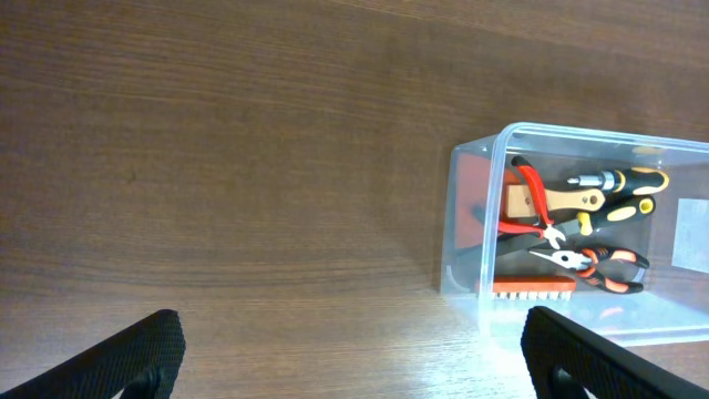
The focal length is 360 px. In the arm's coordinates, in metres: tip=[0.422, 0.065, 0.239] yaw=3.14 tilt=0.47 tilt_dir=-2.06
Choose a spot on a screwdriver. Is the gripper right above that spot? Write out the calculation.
Screwdriver: pixel (636, 181)
Going straight down, the gripper lands at: (291, 224)
Gap right in the image ≈ 0.381 m
Gap up in the image ≈ 0.045 m
Image right, in the arm's axes = (cos(yaw), sin(yaw)) = (cos(3.14), sin(3.14)) = (-1.000, 0.002)
Image up, in the arm's axes = (-sin(yaw), cos(yaw)) = (-0.002, -1.000)
Move = gap right * image right + gap up * image up = 0.381 * (-1.000, 0.002) + 0.045 * (-0.002, -1.000) = (-0.381, -0.044) m
Goal = tip + move = (0.422, 0.065) + (-0.381, -0.044) = (0.041, 0.021) m
Length of the move = sqrt((-0.381)^2 + (-0.044)^2) = 0.384 m
Lined up (within 0.02 m)? 0.384 >= 0.02, so no
